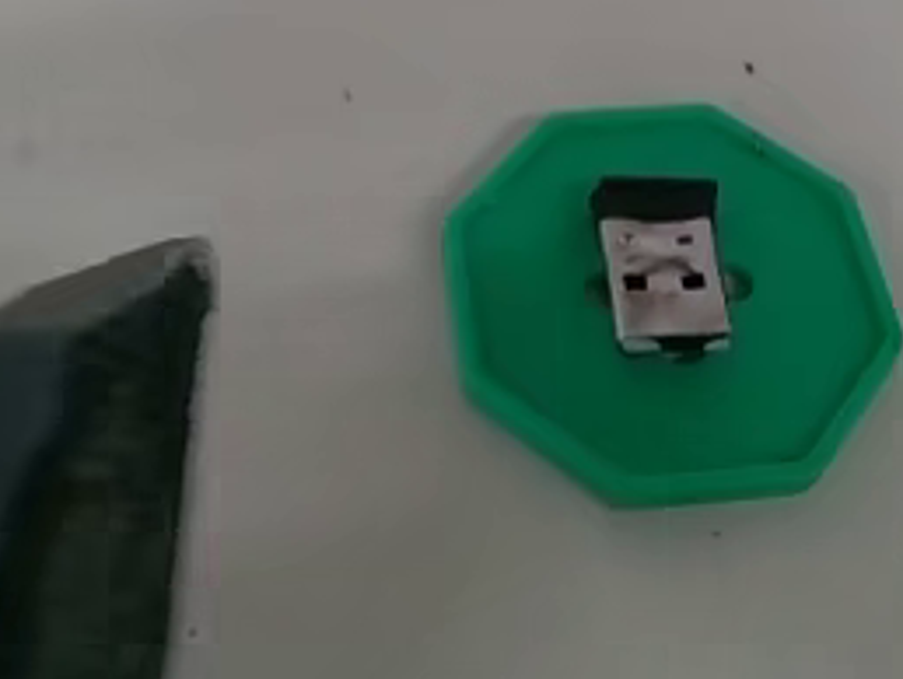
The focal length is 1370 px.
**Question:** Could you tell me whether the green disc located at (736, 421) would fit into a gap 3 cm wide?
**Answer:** No.

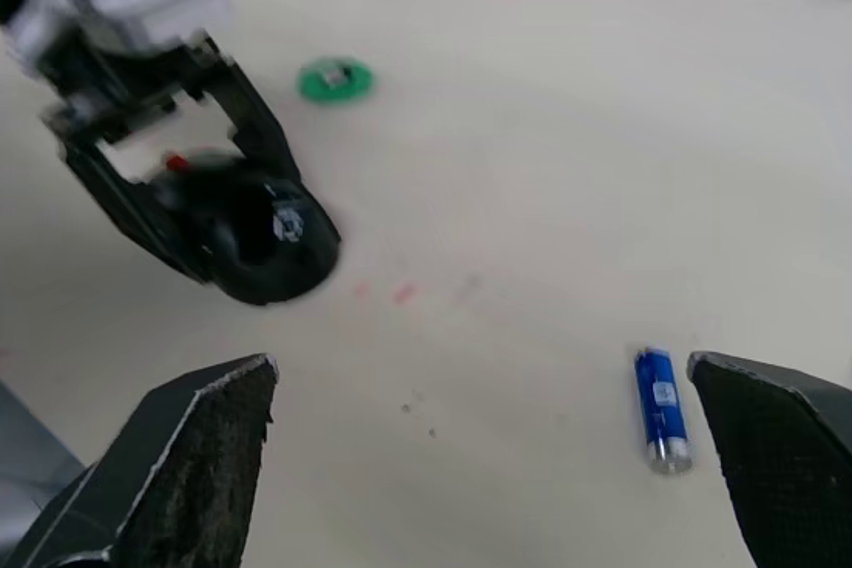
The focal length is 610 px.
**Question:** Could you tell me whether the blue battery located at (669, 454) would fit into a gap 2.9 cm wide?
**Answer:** Yes.

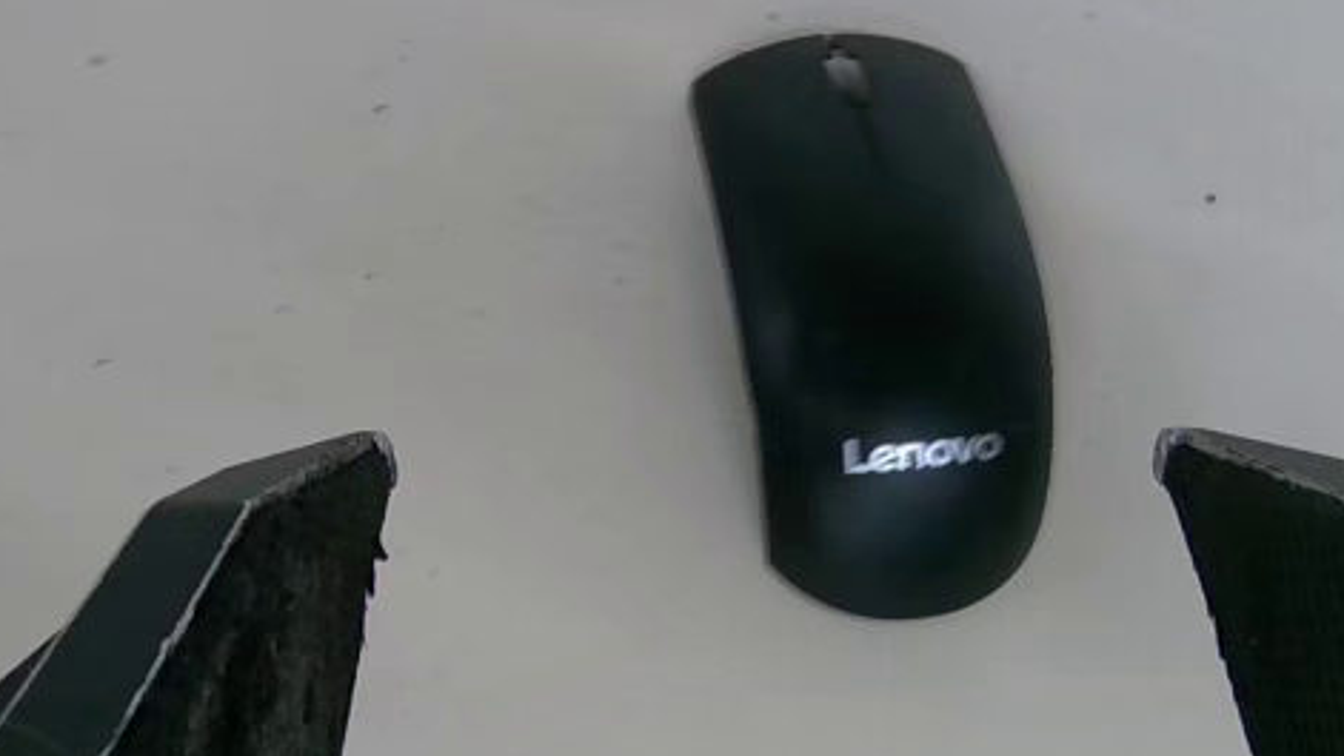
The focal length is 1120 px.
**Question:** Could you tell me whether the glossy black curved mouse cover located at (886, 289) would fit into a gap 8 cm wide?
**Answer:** Yes.

